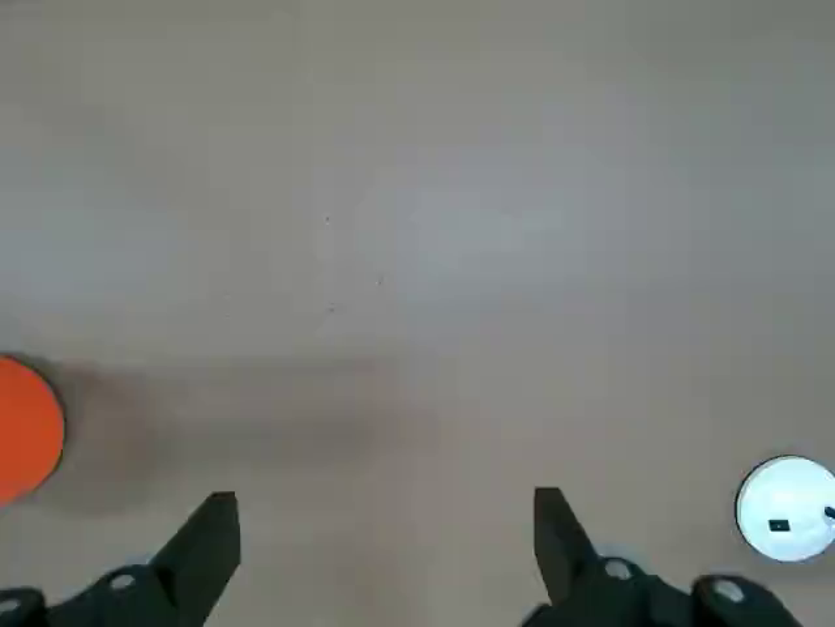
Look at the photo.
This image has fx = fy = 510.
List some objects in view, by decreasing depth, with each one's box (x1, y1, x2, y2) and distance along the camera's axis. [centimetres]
1. white round disc: [736, 456, 835, 562]; 65.3 cm
2. orange round object: [0, 357, 65, 506]; 57.0 cm

